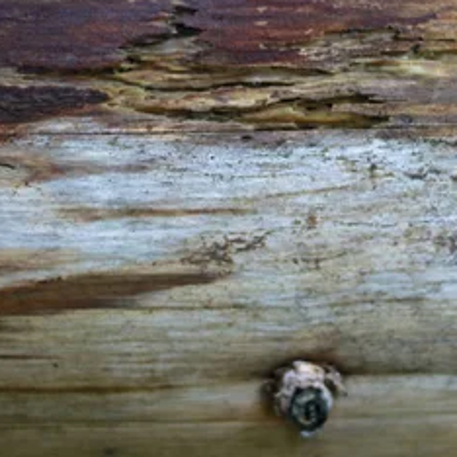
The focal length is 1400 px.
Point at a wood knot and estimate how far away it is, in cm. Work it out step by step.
Position in the image: (305, 393)
Opposite edges: (291, 422), (319, 364)
Size in the image = sqrt((319 - 291)^2 + (422 - 364)^2) = 64 px
Physical size: about 1.5 cm
Depth = focal length * physical size / size in the image = 1400 * 1.5 / 64 = 32.8 cm
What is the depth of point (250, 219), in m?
0.316
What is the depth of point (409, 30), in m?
0.317
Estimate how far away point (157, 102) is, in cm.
31.1
